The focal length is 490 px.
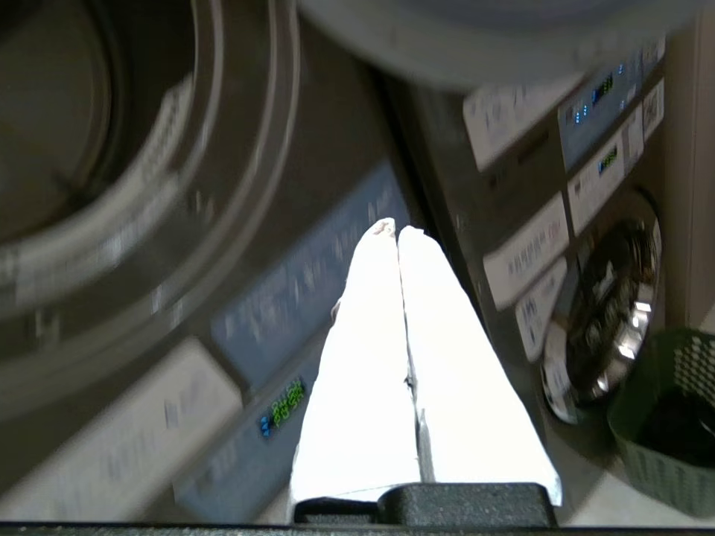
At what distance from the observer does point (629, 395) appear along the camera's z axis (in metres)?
1.19

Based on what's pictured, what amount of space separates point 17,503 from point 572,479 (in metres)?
1.14

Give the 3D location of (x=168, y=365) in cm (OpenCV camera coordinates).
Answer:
(-16.7, 8.6, 42.9)

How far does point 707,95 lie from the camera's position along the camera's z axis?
107.2cm

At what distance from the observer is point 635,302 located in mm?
1179

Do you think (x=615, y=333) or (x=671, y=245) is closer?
(x=615, y=333)

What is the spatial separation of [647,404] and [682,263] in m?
0.43

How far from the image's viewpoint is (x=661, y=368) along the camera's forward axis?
4.287 ft

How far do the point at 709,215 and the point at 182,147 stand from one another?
143.5cm

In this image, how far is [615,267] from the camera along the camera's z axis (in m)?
1.06

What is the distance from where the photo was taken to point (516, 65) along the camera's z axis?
0.46 m

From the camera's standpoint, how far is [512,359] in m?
0.85

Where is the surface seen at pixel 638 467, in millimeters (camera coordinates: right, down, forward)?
(674, 479, 1166)

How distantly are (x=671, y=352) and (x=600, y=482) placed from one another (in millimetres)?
392

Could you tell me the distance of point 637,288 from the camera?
116.8 cm

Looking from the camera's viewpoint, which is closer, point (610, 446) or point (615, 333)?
point (615, 333)

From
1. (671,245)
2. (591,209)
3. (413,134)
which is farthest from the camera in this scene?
(671,245)

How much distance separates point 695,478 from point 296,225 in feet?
3.64

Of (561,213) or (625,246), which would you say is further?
(625,246)

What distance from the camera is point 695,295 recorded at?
1.47 meters

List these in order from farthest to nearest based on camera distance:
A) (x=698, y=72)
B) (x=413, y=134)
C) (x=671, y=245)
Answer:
(x=671, y=245), (x=698, y=72), (x=413, y=134)

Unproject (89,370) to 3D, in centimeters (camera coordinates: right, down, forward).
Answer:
(-21.9, 8.4, 39.4)

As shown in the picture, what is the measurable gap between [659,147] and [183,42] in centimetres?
103.0
